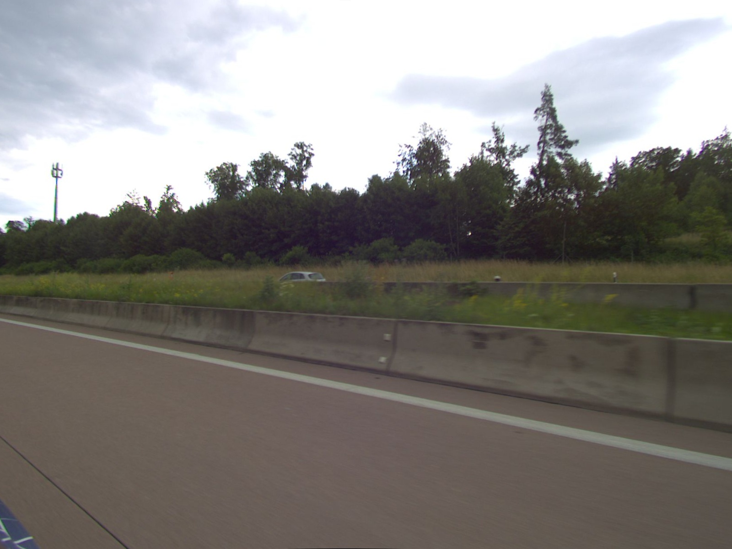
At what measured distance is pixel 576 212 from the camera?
4206 centimetres

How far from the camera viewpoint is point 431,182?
52.5 metres

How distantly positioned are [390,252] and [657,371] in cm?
3953

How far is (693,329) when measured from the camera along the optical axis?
228 inches

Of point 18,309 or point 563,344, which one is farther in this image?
point 18,309

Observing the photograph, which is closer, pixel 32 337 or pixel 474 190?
pixel 32 337

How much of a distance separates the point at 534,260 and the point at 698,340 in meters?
38.4

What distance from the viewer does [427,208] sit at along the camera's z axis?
50.6 m

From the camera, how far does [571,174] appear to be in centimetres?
4049

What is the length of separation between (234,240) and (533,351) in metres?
65.4

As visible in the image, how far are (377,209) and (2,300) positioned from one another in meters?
34.9

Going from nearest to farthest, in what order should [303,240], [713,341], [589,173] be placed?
[713,341], [589,173], [303,240]

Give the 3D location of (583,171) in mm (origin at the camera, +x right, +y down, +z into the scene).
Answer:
(18143, -8331, 38870)

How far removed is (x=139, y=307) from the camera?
12372mm

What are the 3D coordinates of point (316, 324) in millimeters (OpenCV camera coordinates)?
(-888, 863, 8059)

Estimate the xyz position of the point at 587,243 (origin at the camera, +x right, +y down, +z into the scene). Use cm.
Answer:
(1819, -250, 3833)

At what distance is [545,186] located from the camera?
40.0 metres

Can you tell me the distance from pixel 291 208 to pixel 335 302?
192ft

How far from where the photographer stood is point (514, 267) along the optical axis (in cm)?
3396

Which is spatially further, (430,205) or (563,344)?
(430,205)

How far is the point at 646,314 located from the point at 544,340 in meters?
1.87

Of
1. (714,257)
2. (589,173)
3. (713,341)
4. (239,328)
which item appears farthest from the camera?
(589,173)

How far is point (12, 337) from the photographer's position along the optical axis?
39.3 ft
